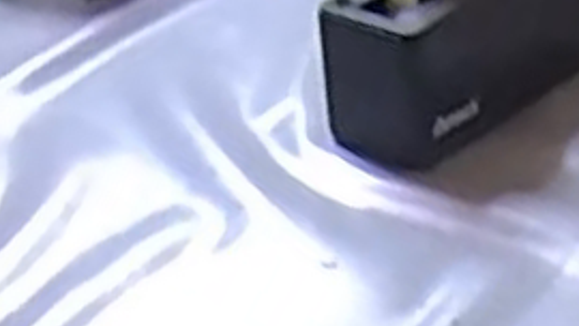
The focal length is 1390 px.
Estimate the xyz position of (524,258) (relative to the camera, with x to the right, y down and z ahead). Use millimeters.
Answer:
(120, 49, 706)

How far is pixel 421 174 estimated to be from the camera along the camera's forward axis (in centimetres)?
78.4

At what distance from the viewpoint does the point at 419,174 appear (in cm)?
78.4

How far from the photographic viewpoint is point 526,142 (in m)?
0.801

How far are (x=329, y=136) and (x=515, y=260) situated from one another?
0.582ft

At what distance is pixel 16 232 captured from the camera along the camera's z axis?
0.787m

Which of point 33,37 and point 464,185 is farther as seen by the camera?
point 33,37

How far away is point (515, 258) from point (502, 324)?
0.053 metres

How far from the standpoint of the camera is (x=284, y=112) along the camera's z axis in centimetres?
87.3

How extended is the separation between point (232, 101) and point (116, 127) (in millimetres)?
77

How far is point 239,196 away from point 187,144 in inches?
2.51

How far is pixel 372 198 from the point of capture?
78.5cm

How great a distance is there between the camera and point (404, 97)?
2.545ft

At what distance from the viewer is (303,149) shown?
0.834m

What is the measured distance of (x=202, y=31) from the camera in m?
0.990

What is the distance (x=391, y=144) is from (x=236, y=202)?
0.309 ft

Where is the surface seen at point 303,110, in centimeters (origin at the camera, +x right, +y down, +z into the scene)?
(0.9, -3.3, 87.0)

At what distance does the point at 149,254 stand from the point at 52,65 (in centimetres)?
26.5

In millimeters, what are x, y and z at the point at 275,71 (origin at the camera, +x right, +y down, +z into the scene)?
(-9, -60, 919)
